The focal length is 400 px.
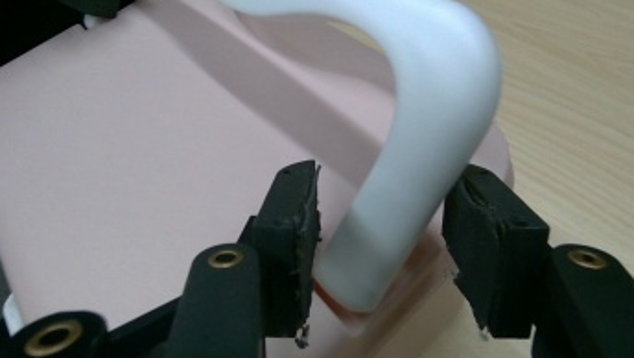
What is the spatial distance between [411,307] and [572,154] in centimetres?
22.7

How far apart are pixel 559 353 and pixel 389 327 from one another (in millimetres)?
60

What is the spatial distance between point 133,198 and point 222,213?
0.04 m

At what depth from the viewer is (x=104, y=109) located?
188mm

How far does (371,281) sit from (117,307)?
7.6 cm

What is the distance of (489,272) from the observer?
7.4 cm

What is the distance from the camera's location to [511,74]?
0.33m

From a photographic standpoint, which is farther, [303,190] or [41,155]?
[41,155]

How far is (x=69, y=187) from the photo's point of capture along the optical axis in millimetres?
168

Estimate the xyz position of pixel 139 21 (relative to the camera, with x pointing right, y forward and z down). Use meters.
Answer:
(-0.094, 0.216, -0.084)

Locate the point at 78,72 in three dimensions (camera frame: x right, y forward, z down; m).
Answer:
(-0.117, 0.204, -0.052)

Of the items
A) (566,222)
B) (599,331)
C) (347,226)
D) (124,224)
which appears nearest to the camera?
(599,331)

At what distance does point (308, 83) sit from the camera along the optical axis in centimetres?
17.7

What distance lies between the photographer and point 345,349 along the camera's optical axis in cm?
10.2

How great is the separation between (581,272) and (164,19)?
0.22 meters

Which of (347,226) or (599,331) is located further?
(347,226)

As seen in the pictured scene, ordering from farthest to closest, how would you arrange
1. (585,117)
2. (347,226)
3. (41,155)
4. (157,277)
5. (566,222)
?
(585,117), (566,222), (41,155), (157,277), (347,226)

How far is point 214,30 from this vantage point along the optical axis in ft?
0.67

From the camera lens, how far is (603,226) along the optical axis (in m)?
0.24

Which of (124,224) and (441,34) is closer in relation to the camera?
(441,34)

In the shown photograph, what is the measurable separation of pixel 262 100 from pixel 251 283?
12.3 cm

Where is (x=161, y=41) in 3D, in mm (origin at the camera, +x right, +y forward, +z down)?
(-78, 206, -70)

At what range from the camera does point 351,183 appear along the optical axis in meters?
0.14
